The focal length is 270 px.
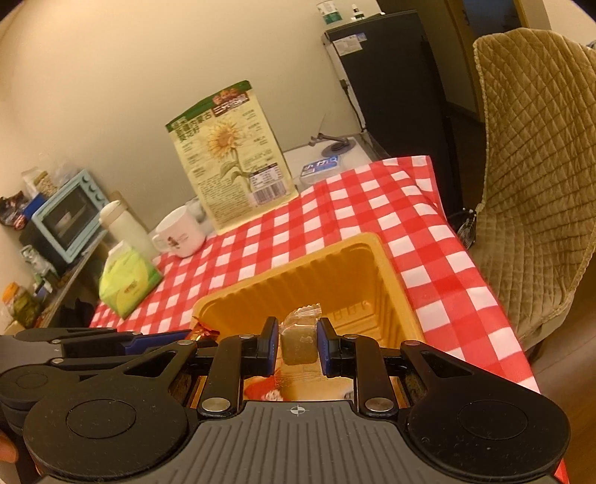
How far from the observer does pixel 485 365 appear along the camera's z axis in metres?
0.186

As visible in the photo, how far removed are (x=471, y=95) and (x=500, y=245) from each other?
214.0 cm

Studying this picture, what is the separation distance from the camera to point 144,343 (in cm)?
17.1

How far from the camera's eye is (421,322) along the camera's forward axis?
0.811 ft

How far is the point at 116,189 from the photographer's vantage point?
1245mm

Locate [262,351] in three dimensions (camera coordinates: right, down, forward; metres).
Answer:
(-0.012, 0.034, 0.095)

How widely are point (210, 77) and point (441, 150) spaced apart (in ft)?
3.059

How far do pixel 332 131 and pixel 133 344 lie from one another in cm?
113.7

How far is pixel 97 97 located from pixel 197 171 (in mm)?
1027

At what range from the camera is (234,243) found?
0.510 m

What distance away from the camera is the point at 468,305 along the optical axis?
0.766 feet

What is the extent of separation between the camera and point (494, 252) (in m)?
0.608

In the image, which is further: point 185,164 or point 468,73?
point 468,73

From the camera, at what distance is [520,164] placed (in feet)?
1.598

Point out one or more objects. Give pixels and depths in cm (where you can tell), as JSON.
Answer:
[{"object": "green tissue pack", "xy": [127, 283], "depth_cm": 48.9}, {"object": "clear-wrapped brown cake", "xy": [300, 341]}]

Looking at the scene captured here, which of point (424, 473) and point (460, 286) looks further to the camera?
point (460, 286)

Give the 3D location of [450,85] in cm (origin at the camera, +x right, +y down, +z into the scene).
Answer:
(152.9, -171.0, 208.3)

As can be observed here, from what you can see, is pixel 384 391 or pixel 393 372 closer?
pixel 384 391
